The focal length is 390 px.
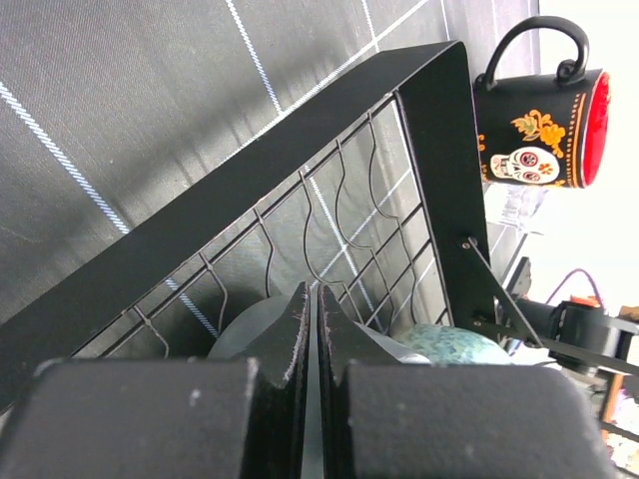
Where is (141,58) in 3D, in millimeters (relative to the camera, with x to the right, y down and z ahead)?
(-78, -79, 168)

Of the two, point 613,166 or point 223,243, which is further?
point 613,166

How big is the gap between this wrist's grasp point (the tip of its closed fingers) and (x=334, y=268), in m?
0.14

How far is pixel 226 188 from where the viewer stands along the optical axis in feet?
0.53

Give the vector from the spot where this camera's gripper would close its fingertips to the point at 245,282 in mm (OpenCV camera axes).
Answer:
(-41, 6, 81)

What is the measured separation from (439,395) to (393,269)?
321 millimetres

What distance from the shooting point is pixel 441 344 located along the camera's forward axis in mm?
286

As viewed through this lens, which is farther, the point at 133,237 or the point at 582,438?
the point at 133,237

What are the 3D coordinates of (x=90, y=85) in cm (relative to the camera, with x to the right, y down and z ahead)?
(-9.3, -6.3, 15.6)

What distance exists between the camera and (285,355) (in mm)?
80

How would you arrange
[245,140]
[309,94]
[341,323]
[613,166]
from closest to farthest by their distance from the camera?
1. [341,323]
2. [245,140]
3. [309,94]
4. [613,166]

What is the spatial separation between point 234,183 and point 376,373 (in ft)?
0.46

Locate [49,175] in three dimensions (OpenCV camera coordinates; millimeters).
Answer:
(-106, -26, 151)

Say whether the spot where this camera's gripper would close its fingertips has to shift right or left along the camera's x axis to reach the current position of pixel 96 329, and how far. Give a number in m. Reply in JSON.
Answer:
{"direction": "left", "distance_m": 0.062}

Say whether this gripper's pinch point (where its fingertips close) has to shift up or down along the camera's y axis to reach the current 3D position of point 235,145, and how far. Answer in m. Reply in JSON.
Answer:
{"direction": "up", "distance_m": 0.070}

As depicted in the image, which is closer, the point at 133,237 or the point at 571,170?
the point at 133,237

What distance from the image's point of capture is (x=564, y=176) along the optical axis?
13.28 inches

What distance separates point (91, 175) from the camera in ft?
0.53

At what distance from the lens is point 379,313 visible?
0.34 meters

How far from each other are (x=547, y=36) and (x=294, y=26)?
486mm

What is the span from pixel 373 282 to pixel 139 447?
0.31 metres

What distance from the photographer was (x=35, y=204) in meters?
0.15

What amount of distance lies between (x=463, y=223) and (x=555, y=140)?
11.5cm

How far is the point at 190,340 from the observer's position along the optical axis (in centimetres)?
20.9

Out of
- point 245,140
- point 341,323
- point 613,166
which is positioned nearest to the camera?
point 341,323

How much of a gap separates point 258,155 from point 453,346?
199 mm

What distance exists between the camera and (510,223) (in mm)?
465
